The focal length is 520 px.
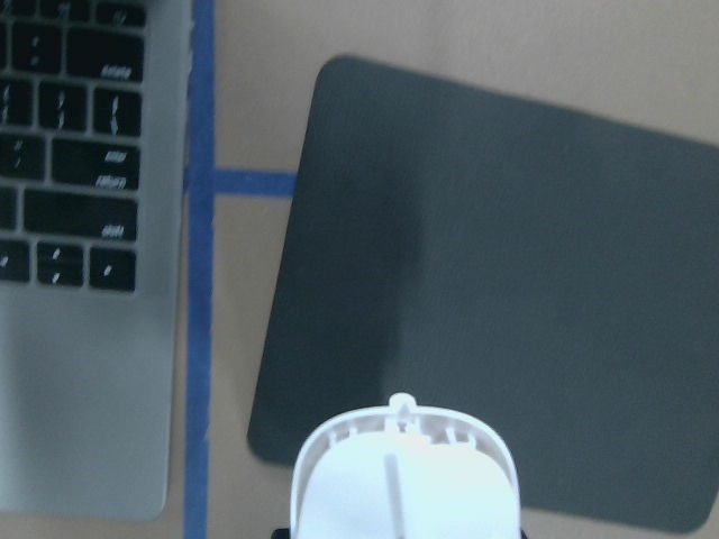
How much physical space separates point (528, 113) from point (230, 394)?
16.3cm

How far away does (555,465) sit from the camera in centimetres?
22.5

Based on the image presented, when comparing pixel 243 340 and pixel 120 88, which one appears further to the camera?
pixel 243 340

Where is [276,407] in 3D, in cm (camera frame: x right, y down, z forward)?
(-3.4, 5.6, 21.7)

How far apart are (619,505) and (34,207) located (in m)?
0.271

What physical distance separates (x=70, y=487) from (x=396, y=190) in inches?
7.18

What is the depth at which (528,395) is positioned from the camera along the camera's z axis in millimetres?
219

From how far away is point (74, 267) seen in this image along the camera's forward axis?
0.199 m

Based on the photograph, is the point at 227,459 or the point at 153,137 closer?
the point at 153,137

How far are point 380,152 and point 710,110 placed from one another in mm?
129

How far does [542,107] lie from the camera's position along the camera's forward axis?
200 millimetres

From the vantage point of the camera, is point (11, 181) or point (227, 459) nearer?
point (11, 181)

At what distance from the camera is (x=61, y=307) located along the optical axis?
202mm

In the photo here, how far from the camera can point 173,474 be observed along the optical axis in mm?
220

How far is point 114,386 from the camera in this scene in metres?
0.210

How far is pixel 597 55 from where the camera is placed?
0.196 metres

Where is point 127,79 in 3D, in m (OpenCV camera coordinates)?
(-0.084, -0.070, 0.188)

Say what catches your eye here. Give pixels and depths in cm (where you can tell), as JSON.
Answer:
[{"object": "mouse", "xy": [404, 471]}, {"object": "mat", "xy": [494, 281], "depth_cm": 20.8}]
